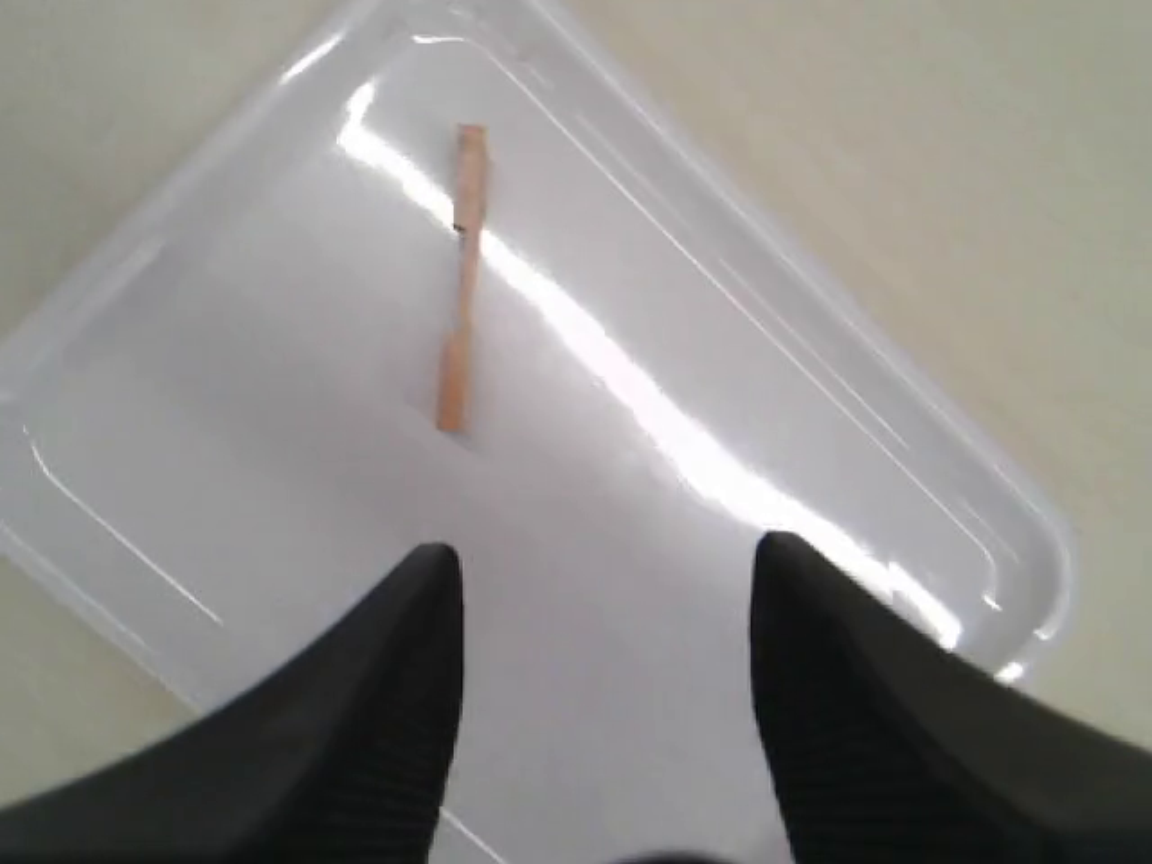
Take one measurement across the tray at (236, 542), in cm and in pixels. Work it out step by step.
Physical size ~ 22.3 cm
Edges: (177, 173), (762, 765)
Size in pixels = sqrt((762 - 177)**2 + (765 - 173)**2) = 832 px
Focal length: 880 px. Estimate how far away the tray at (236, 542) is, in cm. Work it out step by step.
Distance from the camera = focal length * physical size / size in pixels = 880 * 22.3 / 832 = 23.6 cm
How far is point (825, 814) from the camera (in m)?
0.09
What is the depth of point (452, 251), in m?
0.23
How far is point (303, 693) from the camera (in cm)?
7.8
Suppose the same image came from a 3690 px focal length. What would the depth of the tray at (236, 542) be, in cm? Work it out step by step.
Distance from the camera = focal length * physical size / size in pixels = 3690 * 22.3 / 832 = 98.9 cm
